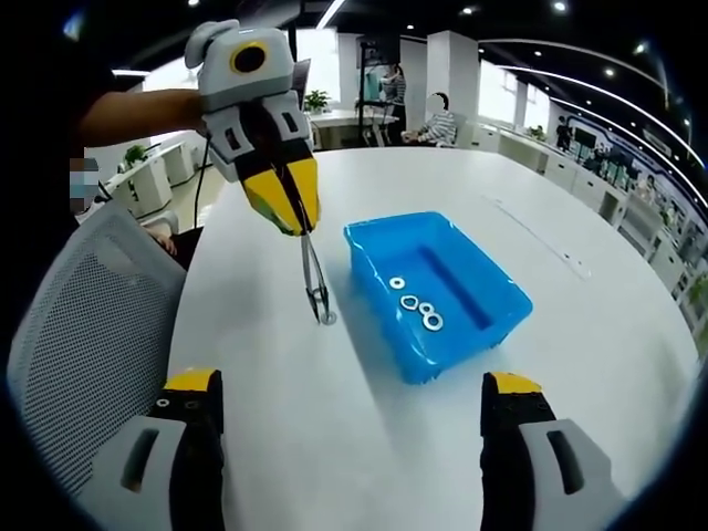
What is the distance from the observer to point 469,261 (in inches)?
8.92

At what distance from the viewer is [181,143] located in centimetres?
257.5

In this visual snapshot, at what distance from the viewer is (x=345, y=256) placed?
29.0 centimetres

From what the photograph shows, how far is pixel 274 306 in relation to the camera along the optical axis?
8.97 inches

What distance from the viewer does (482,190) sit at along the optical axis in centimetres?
47.8

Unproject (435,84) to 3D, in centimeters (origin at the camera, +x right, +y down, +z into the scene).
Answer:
(139.5, -325.3, 295.6)

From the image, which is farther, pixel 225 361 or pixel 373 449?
pixel 225 361

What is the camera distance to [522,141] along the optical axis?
211.4 cm

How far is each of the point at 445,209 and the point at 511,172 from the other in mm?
553

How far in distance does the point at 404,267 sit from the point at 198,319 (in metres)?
0.244

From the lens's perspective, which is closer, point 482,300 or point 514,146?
point 482,300

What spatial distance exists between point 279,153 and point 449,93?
14.114 ft

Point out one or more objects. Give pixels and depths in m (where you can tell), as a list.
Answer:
- tweezers [314,277]
- container [491,316]: 0.200 m

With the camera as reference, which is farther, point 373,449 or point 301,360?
point 301,360

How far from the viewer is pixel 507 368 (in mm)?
168

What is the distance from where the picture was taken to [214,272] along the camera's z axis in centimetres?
26.8

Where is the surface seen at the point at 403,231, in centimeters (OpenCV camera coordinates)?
(5.6, -4.5, 27.0)

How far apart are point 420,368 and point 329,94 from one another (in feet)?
14.394
